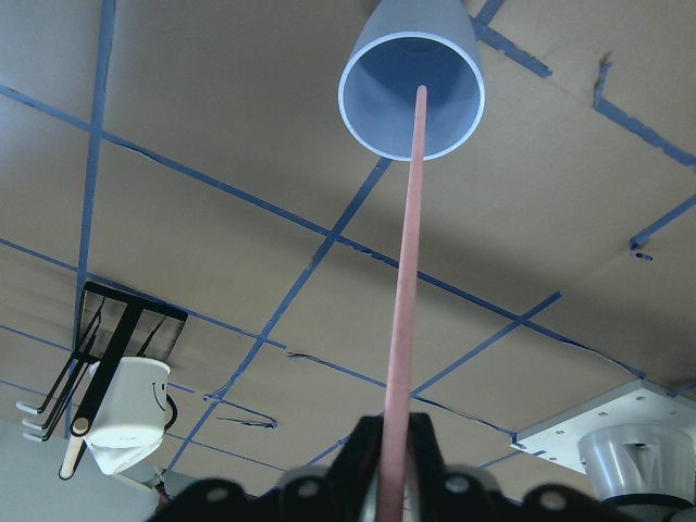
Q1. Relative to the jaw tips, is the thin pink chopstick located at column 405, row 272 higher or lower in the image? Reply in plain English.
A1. In the image, the thin pink chopstick located at column 405, row 272 appears higher than the jaw tips.

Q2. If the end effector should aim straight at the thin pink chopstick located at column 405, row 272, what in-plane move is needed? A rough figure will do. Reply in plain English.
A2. Adjust 1cm right and 5cm up.

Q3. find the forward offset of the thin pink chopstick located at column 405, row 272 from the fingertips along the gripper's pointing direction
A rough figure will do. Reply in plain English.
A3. Close to 3cm.

